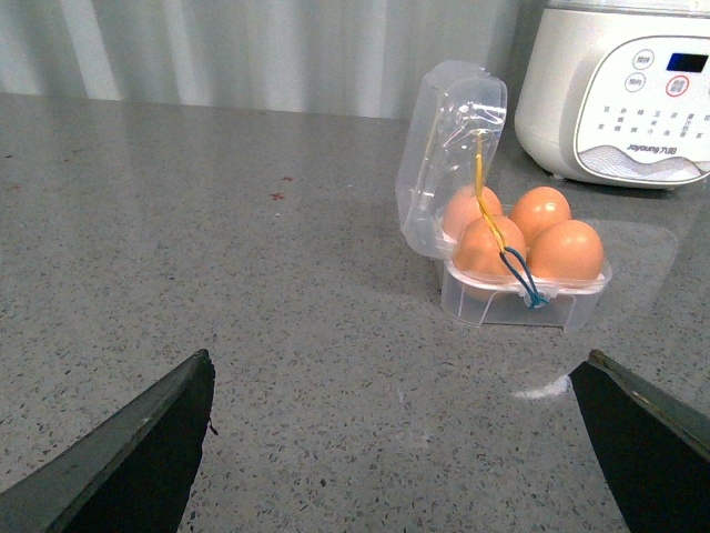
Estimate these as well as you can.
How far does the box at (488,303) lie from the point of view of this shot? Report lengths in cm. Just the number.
25.9
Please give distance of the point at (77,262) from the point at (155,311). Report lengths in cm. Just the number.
9.0
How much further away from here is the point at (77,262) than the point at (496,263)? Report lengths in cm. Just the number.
5.5
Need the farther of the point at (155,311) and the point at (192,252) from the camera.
point at (192,252)
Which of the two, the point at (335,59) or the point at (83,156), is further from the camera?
point at (335,59)
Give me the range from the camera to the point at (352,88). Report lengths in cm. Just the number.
70.1
